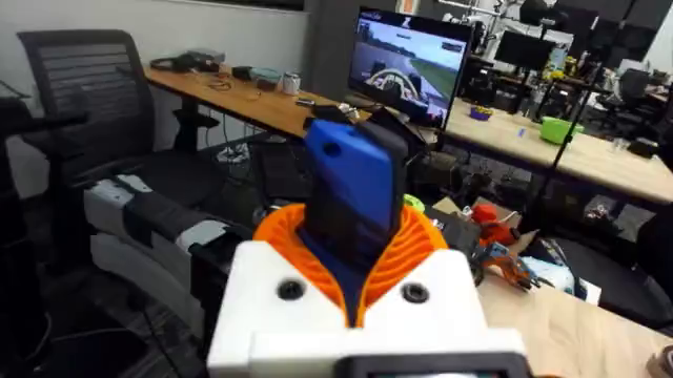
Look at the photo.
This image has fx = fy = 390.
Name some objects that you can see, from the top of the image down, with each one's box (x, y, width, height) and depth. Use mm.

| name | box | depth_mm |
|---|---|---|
| computer monitor | [348, 7, 124, 121] | 1435 |
| black mesh office chair | [18, 29, 207, 237] | 1557 |
| computer monitor | [495, 30, 60, 41] | 4917 |
| black mesh office chair | [597, 68, 55, 66] | 5807 |
| white can | [282, 72, 19, 24] | 1914 |
| green plastic bin | [541, 117, 44, 28] | 2285 |
| red plastic object | [472, 204, 25, 21] | 1166 |
| black mesh office chair | [555, 207, 118, 123] | 1699 |
| red plastic object | [481, 223, 38, 23] | 1091 |
| orange pliers | [473, 243, 68, 47] | 774 |

